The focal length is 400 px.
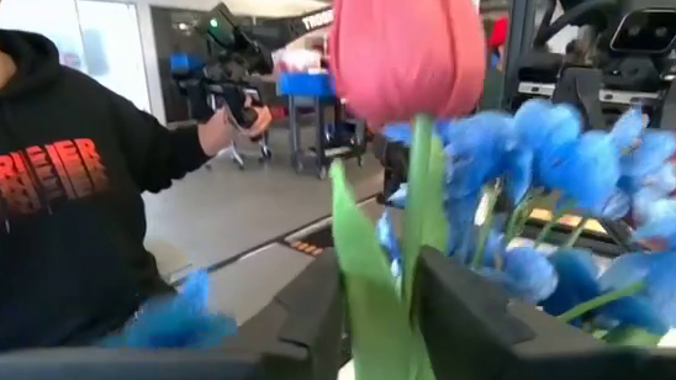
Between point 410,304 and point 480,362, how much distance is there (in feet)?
0.103

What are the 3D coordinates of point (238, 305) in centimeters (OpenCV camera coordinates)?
(-47.8, 55.6, 190.2)

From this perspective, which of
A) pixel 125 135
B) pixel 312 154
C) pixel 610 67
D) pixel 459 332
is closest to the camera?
pixel 459 332

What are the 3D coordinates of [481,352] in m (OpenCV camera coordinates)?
(0.024, 0.027, 0.067)

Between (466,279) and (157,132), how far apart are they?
80.2 cm

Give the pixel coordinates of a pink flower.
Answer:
[410,54]

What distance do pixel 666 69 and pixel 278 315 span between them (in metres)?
0.413

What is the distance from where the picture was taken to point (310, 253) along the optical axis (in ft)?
7.785

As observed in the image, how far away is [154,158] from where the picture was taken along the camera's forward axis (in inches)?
30.32

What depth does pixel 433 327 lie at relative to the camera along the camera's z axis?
8.8 centimetres

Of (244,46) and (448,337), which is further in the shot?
(244,46)

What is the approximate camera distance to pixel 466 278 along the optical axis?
8.4cm

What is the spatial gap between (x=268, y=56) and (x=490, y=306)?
0.775 metres

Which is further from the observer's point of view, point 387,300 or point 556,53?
point 556,53

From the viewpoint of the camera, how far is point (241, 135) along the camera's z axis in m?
0.816

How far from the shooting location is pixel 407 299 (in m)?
0.096

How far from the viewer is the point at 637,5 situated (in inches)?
12.49

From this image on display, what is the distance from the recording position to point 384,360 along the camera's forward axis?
97mm
